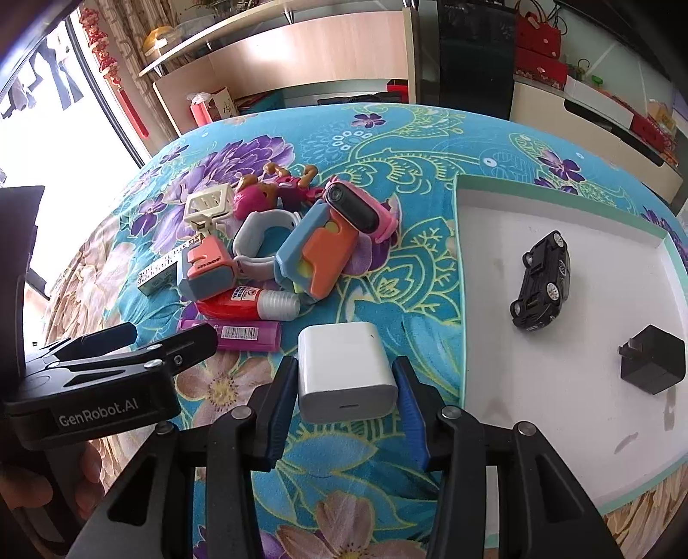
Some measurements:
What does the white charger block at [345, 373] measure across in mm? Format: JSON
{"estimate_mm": 39}
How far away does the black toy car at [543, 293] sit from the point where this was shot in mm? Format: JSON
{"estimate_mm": 110}
